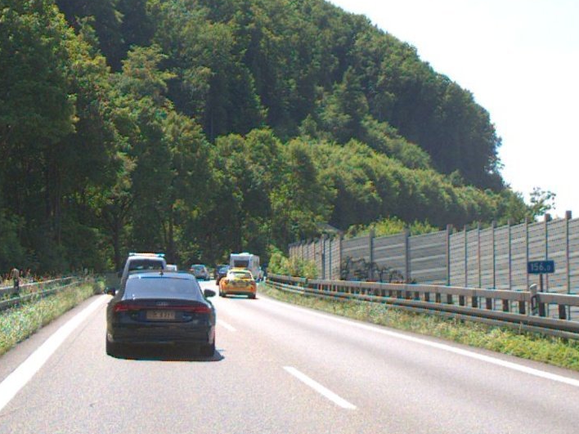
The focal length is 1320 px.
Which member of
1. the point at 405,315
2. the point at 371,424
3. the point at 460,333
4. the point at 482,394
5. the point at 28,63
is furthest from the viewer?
the point at 28,63

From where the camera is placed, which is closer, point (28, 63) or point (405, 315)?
point (405, 315)

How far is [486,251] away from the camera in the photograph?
48859mm

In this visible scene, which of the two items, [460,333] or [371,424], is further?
[460,333]

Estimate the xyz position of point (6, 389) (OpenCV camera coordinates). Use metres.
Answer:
(-3.51, 2.04, 16.09)

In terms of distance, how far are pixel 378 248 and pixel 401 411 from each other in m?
46.8

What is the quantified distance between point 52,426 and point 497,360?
12.9 metres

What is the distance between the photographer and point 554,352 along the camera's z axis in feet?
77.2

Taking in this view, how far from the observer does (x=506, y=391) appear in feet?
58.4

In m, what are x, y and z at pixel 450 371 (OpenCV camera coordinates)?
(2.51, 2.31, 20.96)

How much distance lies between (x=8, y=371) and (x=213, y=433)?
7384 mm

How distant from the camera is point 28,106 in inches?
2684

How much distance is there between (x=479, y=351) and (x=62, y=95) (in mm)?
49349

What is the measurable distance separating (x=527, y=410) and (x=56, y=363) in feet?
27.3

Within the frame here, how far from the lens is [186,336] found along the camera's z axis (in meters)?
21.2

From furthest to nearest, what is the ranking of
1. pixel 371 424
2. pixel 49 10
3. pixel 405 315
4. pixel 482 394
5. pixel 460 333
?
pixel 49 10 → pixel 405 315 → pixel 460 333 → pixel 482 394 → pixel 371 424

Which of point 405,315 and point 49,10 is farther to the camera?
point 49,10

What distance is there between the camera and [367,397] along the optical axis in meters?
16.3

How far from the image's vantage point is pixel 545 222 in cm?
4201

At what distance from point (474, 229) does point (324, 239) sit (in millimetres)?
23120

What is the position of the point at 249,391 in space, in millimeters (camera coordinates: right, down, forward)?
(-496, 2076, 16421)

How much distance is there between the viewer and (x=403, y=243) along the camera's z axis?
193 feet

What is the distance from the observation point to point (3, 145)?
71.2m
